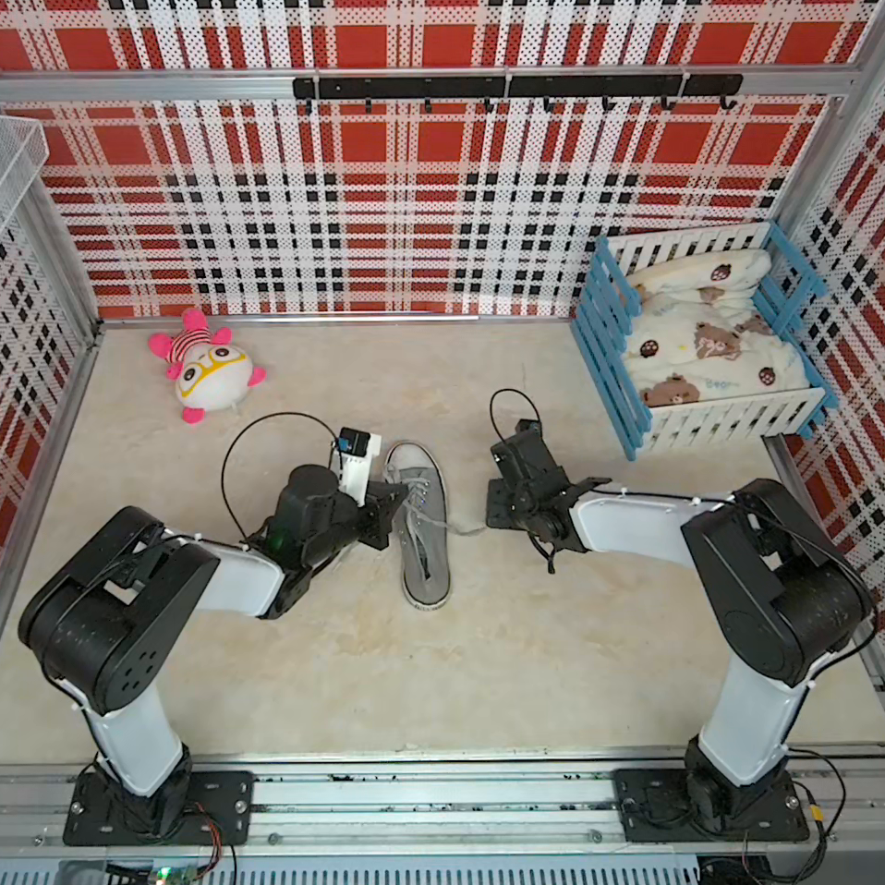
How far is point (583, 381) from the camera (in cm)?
114.8
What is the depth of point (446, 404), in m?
1.112
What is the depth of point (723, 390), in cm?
102.3
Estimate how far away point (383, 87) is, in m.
0.904
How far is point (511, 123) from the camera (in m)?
0.988
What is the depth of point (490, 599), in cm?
90.8
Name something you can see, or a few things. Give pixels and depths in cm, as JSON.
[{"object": "green circuit board", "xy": [159, 877], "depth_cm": 70.2}, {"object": "blue white slatted crate", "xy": [690, 337], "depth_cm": 105.8}, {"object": "aluminium base rail", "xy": [326, 846], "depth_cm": 73.7}, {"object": "white pink plush toy", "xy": [211, 370], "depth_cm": 106.5}, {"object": "white printed cloth bundle", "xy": [693, 333], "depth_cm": 106.4}, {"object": "black hook rail", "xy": [668, 88], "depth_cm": 90.2}]
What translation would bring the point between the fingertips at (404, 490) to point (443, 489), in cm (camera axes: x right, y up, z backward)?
6.0, -0.9, -6.6
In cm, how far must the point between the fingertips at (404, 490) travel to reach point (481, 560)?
15.3
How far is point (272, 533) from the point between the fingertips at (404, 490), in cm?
22.7
